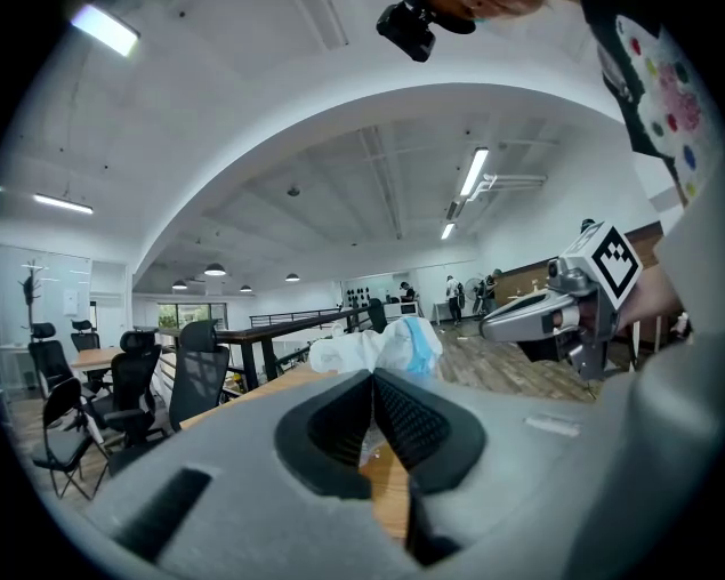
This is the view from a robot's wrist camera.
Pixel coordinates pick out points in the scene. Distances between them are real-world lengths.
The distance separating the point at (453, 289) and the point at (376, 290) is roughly 8.3 ft.
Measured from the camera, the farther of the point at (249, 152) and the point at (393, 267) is the point at (393, 267).
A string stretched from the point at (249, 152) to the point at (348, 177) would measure 8.4 ft.
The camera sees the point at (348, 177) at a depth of 9.9 ft.
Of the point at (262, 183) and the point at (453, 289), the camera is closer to the point at (262, 183).
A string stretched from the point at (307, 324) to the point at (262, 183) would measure 10.2 ft.
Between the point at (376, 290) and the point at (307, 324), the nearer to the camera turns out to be the point at (307, 324).
